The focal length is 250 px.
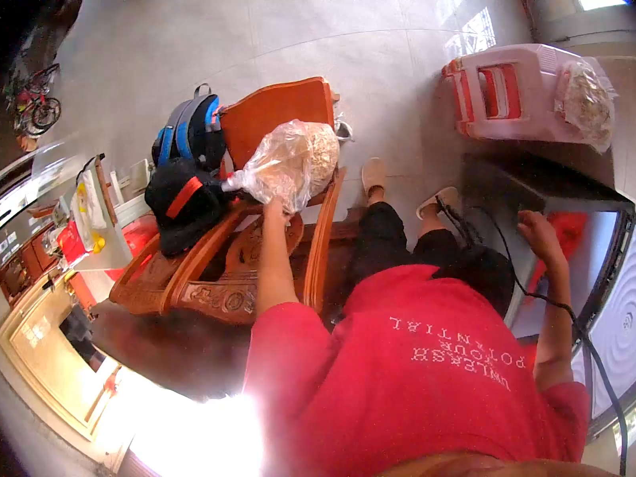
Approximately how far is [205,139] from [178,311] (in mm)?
641

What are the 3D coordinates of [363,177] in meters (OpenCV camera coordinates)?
(0.233, -0.320, 1.245)

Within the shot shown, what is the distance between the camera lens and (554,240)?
309 mm

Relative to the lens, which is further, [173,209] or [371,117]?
[371,117]

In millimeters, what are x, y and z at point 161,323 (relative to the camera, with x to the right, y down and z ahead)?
(-451, 231, 565)

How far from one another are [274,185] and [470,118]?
81.7 cm

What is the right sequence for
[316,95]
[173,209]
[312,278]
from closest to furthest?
[312,278] → [316,95] → [173,209]

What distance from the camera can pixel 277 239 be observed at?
0.503 m

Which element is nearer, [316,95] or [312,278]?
[312,278]

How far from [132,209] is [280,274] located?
1133 mm

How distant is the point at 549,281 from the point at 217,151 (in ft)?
3.586

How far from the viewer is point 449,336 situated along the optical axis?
22.5cm

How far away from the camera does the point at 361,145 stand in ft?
3.987

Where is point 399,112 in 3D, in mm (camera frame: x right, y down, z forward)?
(397, -644, 1071)

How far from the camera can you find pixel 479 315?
27.5cm

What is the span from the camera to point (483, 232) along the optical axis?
0.450 metres

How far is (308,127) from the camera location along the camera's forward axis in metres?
0.698

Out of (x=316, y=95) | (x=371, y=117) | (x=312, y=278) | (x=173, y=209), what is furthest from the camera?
(x=371, y=117)

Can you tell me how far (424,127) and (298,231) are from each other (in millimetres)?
843

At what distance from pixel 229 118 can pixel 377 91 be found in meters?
0.727

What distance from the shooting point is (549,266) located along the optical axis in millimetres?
308

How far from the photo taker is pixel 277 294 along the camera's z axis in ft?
1.253
